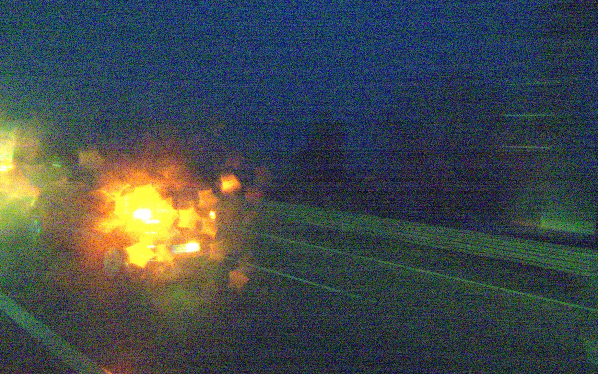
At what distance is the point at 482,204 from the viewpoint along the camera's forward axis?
2825 centimetres

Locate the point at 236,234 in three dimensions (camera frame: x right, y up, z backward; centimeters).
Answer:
(-78, -57, -399)

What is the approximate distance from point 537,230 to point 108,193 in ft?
43.2

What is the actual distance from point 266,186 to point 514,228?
18.3 meters

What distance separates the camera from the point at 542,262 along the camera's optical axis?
9.74 meters

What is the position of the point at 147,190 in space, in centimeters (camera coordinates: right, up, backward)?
(-197, -4, -414)

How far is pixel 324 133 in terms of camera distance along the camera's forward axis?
2759 cm

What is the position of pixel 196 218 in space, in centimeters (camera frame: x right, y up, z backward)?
(-120, -35, -371)

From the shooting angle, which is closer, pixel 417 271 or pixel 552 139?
pixel 417 271

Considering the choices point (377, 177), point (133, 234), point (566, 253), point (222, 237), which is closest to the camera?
point (222, 237)

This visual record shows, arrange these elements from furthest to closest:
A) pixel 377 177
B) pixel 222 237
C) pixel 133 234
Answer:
pixel 377 177, pixel 133 234, pixel 222 237

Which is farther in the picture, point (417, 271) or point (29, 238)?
point (417, 271)

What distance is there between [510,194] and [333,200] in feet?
40.5

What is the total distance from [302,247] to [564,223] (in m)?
9.12

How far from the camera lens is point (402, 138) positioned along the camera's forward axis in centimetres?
2671

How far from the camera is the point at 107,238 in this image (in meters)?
4.34

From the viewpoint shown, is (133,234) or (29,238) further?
(29,238)

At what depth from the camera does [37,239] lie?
6.27 m

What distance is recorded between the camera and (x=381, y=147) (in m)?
25.2

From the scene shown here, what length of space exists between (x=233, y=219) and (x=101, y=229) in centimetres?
198

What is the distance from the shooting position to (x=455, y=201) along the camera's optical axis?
26.2 meters

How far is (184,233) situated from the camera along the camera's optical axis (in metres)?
3.65

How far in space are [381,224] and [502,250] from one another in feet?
12.9
